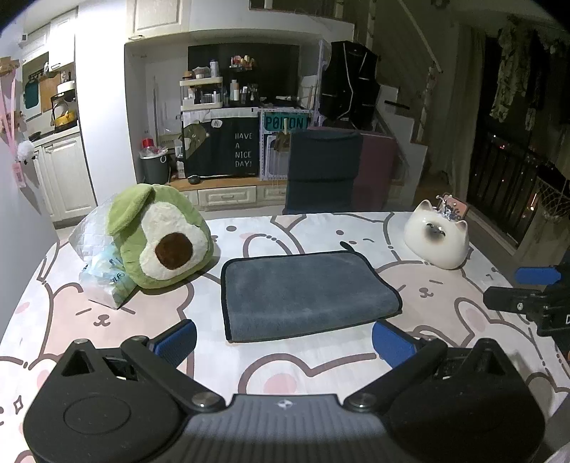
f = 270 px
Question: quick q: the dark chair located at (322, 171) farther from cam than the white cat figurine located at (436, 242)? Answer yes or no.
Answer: yes

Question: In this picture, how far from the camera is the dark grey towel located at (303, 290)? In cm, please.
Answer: approx. 46.4 cm

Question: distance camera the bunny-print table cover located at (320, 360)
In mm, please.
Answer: approx. 370 mm

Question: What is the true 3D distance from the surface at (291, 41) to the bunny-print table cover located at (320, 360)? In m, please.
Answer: approx. 2.353 m

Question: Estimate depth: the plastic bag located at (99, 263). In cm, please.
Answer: approx. 38.2 cm

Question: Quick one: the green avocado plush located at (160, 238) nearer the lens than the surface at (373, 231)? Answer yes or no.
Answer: yes

